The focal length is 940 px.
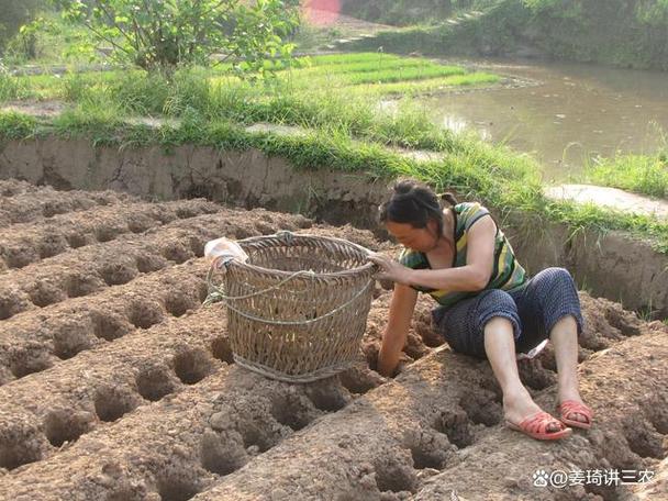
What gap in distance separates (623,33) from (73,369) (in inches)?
752

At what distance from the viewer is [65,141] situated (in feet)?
19.6

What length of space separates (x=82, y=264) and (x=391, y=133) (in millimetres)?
2393

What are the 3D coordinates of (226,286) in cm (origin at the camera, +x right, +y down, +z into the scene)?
(-37, 12, 324)

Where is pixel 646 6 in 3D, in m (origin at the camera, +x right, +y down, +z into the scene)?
(6.72, -5.25, 20.12)

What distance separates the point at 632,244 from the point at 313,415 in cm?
206

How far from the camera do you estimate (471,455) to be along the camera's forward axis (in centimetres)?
278

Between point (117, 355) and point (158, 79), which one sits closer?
point (117, 355)

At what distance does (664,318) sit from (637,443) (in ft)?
4.58

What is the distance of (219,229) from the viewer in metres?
4.69

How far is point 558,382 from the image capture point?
306 cm

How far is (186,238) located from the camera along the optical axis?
14.8 feet

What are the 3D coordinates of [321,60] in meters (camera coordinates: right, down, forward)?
(-0.21, -3.13, 15.45)

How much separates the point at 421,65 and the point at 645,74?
5.07 m

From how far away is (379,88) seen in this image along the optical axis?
32.2ft

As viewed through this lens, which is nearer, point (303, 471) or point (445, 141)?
point (303, 471)

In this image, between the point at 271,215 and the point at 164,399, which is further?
the point at 271,215

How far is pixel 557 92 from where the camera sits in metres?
14.1

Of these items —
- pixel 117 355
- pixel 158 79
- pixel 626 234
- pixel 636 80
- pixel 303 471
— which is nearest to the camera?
pixel 303 471

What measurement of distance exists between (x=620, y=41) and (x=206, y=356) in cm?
1869

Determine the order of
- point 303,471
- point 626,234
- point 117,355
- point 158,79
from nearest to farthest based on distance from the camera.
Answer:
point 303,471 < point 117,355 < point 626,234 < point 158,79

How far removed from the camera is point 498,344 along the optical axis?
9.95ft

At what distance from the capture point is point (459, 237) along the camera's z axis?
3223 mm
